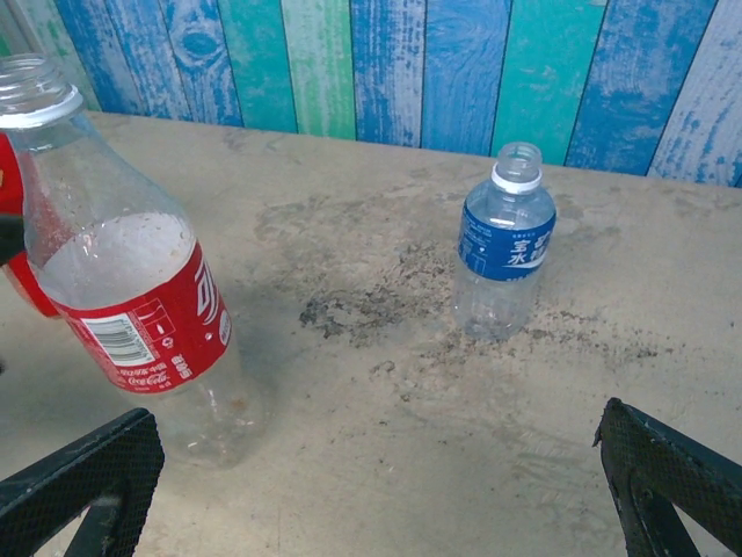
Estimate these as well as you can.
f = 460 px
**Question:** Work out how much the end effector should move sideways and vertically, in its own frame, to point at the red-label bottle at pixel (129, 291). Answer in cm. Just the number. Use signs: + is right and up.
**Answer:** -10.6, -2.2

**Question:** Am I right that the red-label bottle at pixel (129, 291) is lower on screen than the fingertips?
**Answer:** no

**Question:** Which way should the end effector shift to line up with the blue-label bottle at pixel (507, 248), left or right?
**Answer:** right

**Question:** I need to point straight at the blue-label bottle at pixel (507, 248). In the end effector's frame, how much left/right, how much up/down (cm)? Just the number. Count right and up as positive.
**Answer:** 8.7, -5.2

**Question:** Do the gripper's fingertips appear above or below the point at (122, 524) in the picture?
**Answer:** above

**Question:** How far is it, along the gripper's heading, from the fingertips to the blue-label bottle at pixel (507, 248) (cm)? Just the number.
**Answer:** 20.9

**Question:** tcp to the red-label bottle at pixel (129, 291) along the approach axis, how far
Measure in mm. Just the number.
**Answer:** 96

